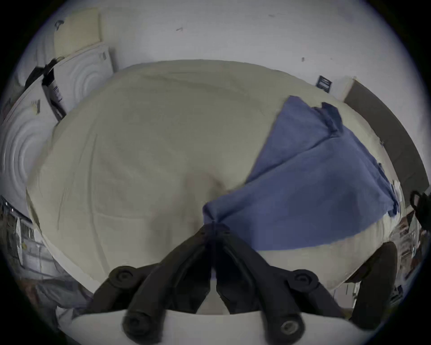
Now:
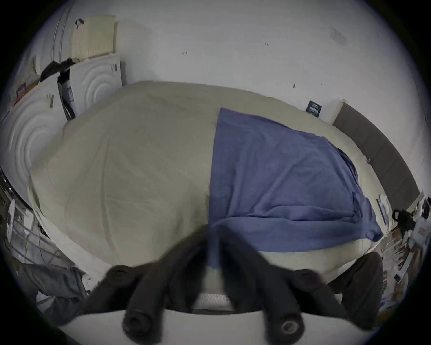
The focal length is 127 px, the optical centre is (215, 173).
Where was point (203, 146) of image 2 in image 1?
[218, 124]
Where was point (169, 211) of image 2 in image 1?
[182, 226]
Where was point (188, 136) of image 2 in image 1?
[195, 112]
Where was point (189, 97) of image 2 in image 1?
[190, 71]
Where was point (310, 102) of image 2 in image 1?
[320, 77]
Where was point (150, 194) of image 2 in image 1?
[151, 202]
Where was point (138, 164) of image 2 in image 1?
[131, 158]
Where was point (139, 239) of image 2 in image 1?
hidden
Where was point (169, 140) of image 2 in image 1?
[170, 120]
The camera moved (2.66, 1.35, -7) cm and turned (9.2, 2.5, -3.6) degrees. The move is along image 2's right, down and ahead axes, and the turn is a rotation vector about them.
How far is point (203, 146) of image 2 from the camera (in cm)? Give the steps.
In image 1: (218, 124)
Lens distortion: small
Corrected for the turn = (218, 124) rotated by (-9.2, -2.5, 3.6) degrees = (215, 146)
Shift in x = 215 − 203 = 12 px
Pixels from centre = 215 − 215 = 0 px
Depth = (focal length × move right − pixels from centre × move ahead) ÷ shift = (127 × 2.66 − 0 × (-7)) ÷ 12 = (337.82 − 0) ÷ 12 = 337.82 ÷ 12 = 28.2 cm
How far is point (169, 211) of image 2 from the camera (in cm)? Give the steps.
In image 1: (182, 226)
Lens distortion: too large to triangulate
Depth by eye ≈ 18.1 cm
